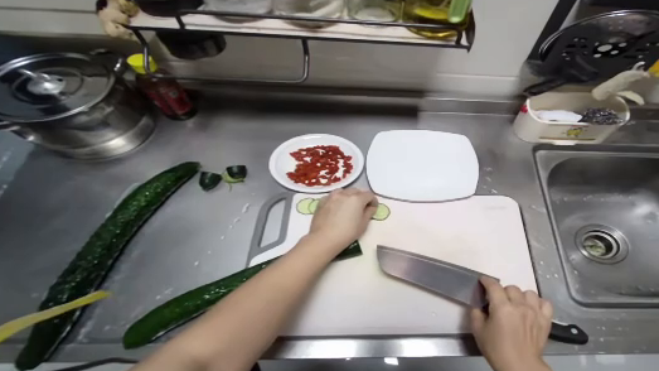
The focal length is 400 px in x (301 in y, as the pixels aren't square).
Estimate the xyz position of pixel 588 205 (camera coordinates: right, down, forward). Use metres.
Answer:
(0.561, 0.059, 0.774)

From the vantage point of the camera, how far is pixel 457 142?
0.633m

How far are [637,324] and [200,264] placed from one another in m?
0.611

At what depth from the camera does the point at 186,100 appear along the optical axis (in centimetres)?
73.4

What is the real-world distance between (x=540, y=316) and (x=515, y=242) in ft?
0.548

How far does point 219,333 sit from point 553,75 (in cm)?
59.5

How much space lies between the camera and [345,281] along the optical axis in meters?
0.539

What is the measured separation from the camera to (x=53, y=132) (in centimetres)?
66.1

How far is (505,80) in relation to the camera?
63.7cm

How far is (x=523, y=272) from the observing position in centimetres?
51.9

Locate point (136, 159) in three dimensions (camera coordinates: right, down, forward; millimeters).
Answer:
(-313, -59, 758)

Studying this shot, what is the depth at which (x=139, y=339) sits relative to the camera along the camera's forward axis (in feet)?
1.705

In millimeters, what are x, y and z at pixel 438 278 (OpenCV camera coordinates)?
(146, 162, 510)

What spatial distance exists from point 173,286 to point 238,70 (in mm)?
469

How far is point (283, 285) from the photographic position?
421 millimetres

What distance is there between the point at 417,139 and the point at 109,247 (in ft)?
1.568

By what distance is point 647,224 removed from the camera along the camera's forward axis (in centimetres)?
74.1

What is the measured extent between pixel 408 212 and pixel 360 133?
0.240 meters
